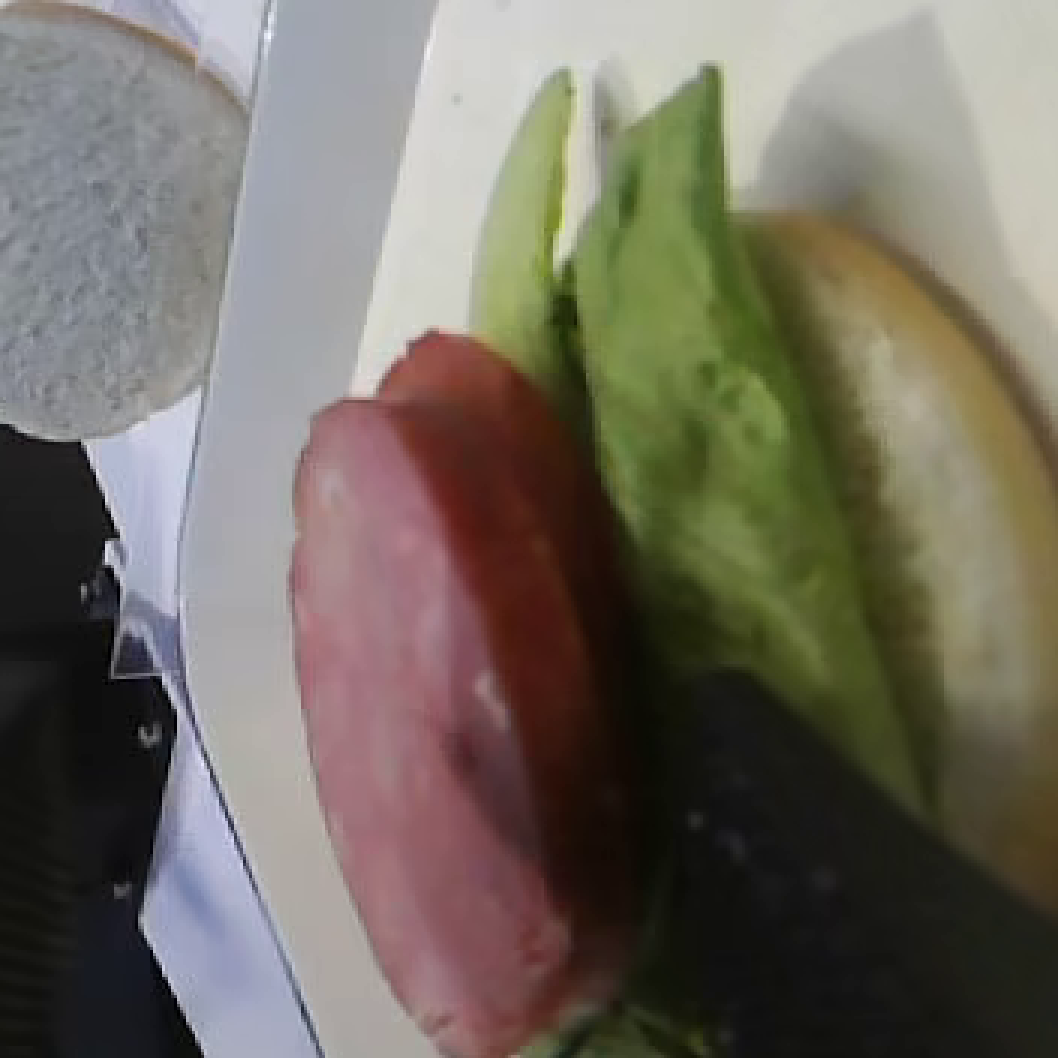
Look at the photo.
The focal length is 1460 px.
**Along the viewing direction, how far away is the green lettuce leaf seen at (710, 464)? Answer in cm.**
Estimated at 13.0 centimeters.

